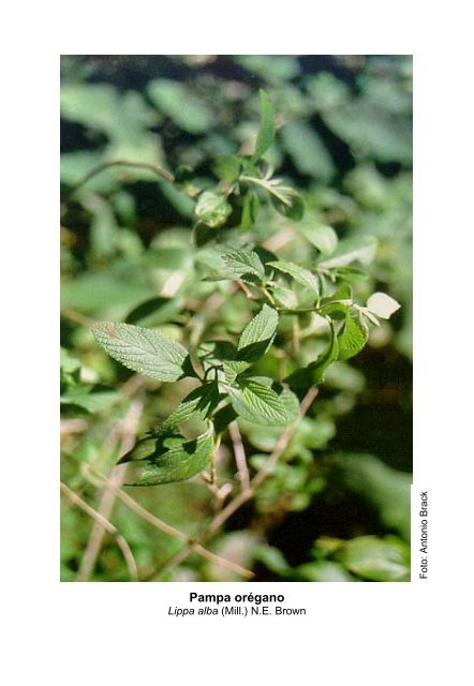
In terms of depth, which comes first from the camera: the thin branch near 108,492 or the green leaf near 176,418? The green leaf.
Work out how much farther point 320,188 lies from the camera than point 186,181 does. Give it in m. Around 0.11 m, I think.
What's the camera depth reading for the plant stem near 106,527, in m? 0.52 m.
Checking: how far is point 143,232 from my camera right now, in m? Maybe 0.56 m.
Any idea how far the thin branch near 108,492 is from point 320,188, in m? Just about 0.21 m.
i need the depth for point 202,494
Give it in m. Roughly 0.54 m.
how far between the plant stem near 106,527 and the green leaf near 176,418
Give it in m. About 0.15 m, straight-line.
